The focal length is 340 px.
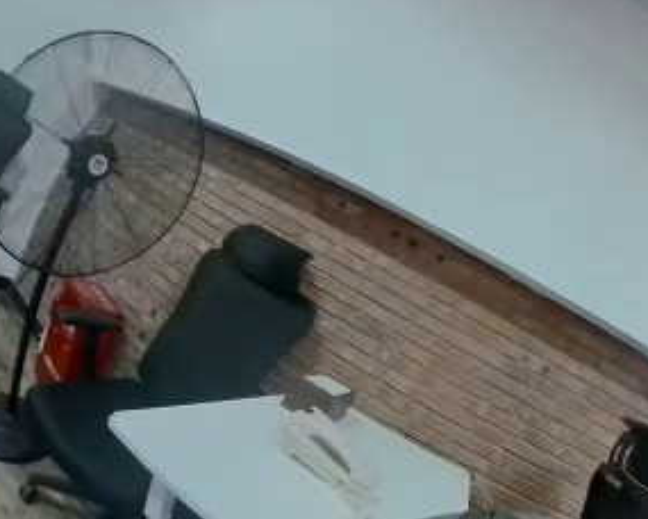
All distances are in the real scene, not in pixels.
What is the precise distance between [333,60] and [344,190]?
1.926 feet

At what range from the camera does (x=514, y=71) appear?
1185 millimetres

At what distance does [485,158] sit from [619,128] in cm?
55.2

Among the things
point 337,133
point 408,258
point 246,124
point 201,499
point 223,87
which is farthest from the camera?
point 223,87

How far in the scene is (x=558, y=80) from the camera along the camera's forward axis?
110.9 cm

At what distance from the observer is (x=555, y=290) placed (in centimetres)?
90.0

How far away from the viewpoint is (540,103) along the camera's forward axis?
3.631 feet

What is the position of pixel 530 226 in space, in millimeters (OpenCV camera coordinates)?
(647, -135, 990)

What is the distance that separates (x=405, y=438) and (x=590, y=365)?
716mm

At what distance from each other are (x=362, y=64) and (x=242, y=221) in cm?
80.5

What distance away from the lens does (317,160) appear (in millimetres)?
1359

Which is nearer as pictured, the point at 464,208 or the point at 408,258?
the point at 464,208

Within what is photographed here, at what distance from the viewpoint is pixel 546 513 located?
79.2 cm

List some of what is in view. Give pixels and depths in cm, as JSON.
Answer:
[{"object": "telephone", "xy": [333, 451], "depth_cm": 60.3}]

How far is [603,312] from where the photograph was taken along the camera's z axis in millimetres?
817

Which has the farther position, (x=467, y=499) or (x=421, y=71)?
(x=421, y=71)

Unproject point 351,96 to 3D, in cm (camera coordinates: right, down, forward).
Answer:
(7.3, -64.4, 140.0)

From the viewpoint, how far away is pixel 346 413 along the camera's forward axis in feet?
3.563
